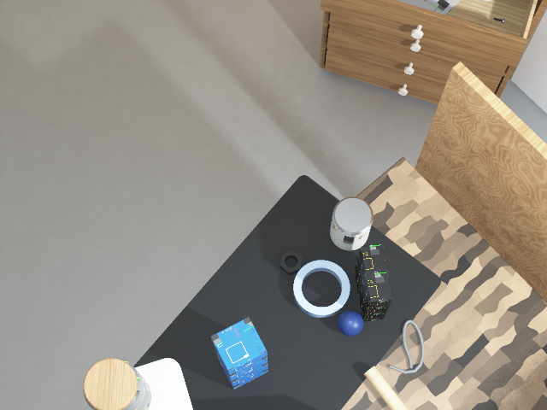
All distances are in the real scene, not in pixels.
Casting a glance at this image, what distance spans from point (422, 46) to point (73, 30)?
107.4cm

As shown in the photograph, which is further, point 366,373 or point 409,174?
point 409,174

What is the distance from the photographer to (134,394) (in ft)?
4.570

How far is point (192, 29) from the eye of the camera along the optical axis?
2925 millimetres

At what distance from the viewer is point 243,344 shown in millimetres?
1583

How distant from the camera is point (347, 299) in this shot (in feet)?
5.885

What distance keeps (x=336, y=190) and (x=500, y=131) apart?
108.7 cm

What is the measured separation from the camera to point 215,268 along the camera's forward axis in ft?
8.805

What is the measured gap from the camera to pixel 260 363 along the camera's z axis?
1.649 m

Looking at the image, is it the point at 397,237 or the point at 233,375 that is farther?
the point at 397,237

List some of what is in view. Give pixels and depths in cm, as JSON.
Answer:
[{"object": "box", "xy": [373, 283], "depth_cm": 166.3}, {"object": "ball", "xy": [350, 323], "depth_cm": 175.6}]

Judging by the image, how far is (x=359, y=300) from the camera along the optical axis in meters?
1.815

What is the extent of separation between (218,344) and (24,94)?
1534 millimetres

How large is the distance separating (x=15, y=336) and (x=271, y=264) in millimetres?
1076

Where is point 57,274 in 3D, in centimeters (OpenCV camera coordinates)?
(-59.8, 19.3, 268.0)

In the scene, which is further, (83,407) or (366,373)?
(83,407)

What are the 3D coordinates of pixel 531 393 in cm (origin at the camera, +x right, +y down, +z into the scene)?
(46.9, 34.3, 176.1)

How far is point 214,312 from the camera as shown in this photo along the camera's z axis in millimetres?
1812
